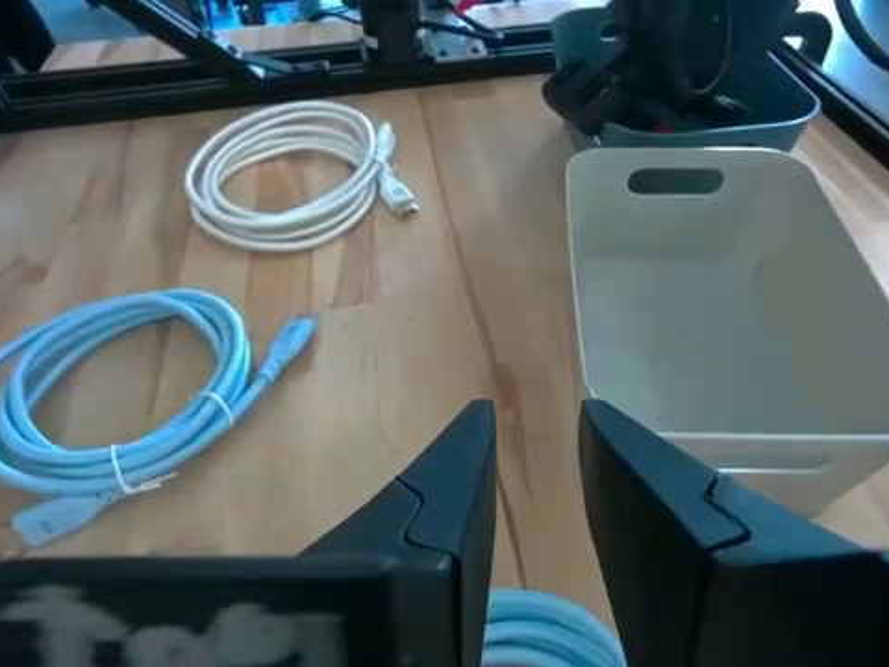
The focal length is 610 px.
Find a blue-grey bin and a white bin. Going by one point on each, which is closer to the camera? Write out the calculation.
Blue-grey bin: at (762, 84), depth: about 44.9 cm
White bin: at (749, 351), depth: about 35.1 cm
Comparison: 35.1 < 44.9
Answer: white bin
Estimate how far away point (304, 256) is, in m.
0.415
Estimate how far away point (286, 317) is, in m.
0.376
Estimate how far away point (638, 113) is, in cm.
38.0
